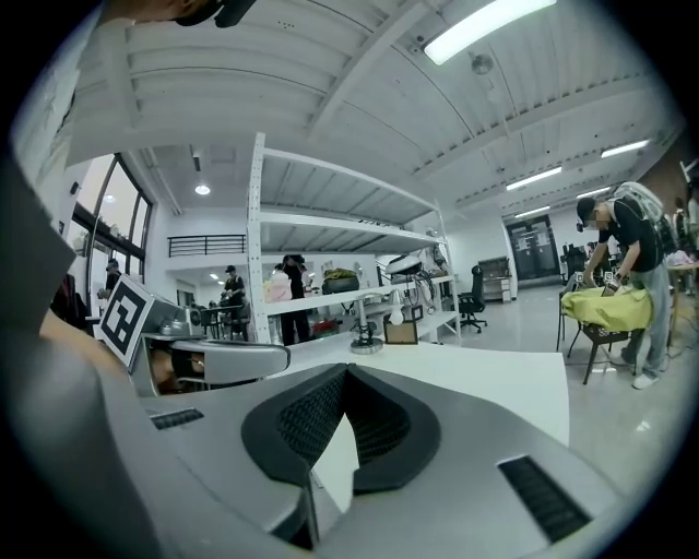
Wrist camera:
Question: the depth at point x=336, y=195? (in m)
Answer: ~1.324 m

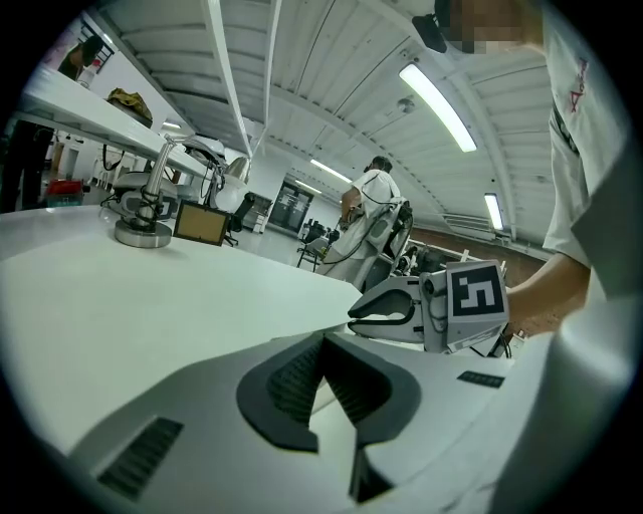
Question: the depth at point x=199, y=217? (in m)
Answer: ~0.369 m

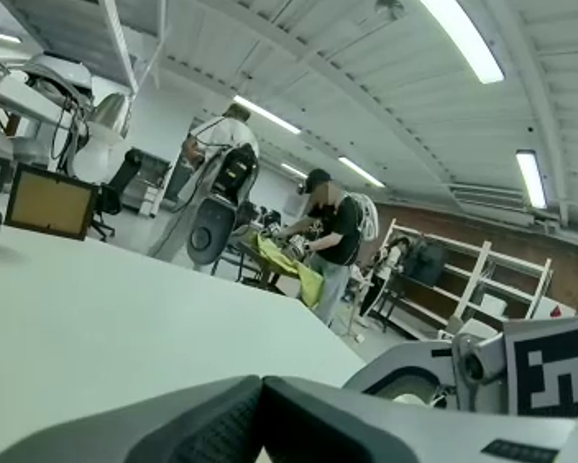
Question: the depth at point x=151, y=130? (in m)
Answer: ~4.117 m

